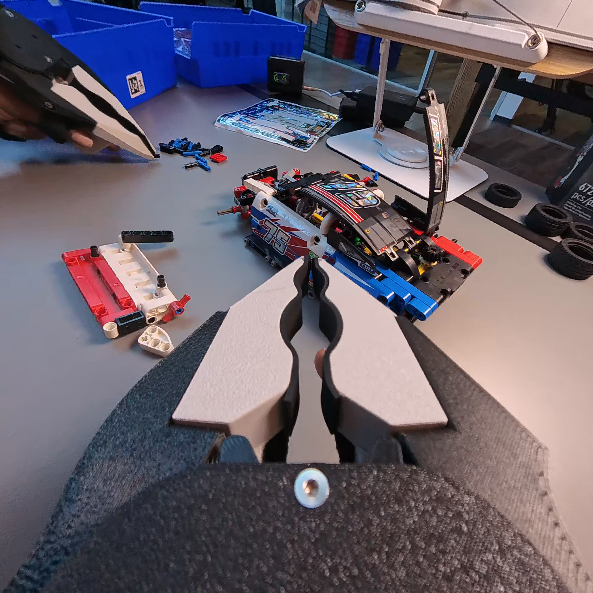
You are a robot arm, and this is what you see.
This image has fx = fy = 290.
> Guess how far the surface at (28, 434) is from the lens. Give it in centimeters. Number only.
16.7
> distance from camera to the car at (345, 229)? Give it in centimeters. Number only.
21.7
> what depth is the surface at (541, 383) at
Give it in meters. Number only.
0.204
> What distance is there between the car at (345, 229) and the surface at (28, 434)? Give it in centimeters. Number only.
22.6
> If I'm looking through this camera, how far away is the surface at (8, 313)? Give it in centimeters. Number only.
21.5
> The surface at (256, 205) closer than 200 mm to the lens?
No
